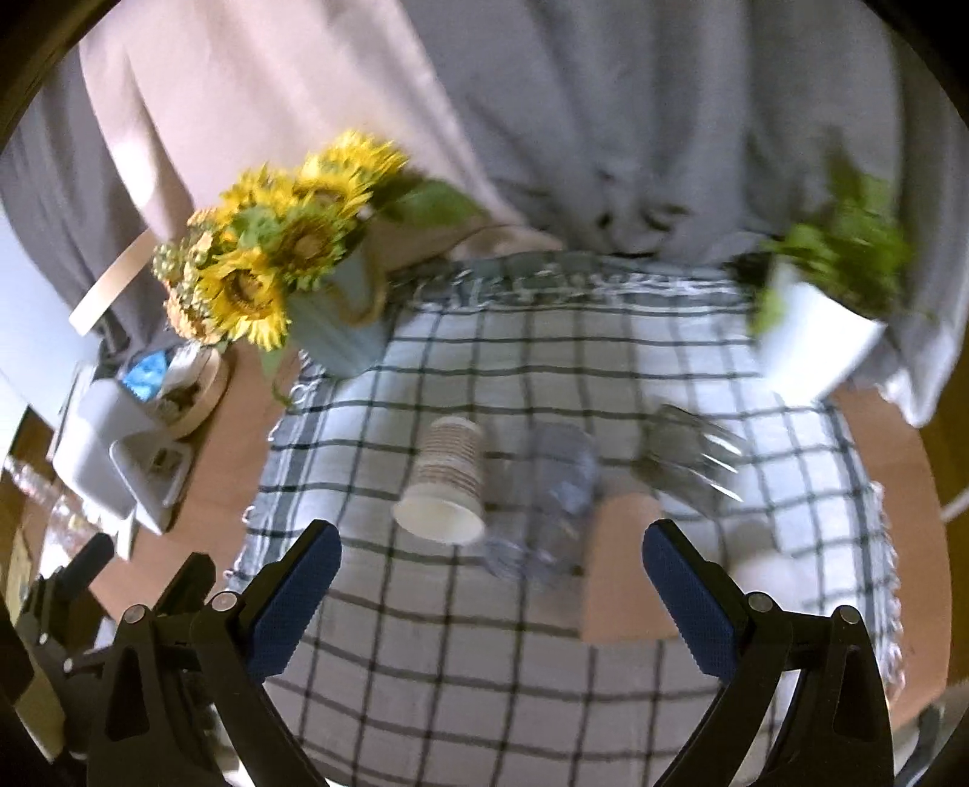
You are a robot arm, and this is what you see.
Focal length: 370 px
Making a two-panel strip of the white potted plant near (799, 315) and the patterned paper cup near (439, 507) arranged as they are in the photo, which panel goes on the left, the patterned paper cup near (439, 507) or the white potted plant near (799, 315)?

The patterned paper cup.

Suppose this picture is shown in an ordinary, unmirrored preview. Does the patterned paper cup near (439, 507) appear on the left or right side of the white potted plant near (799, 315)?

Left.

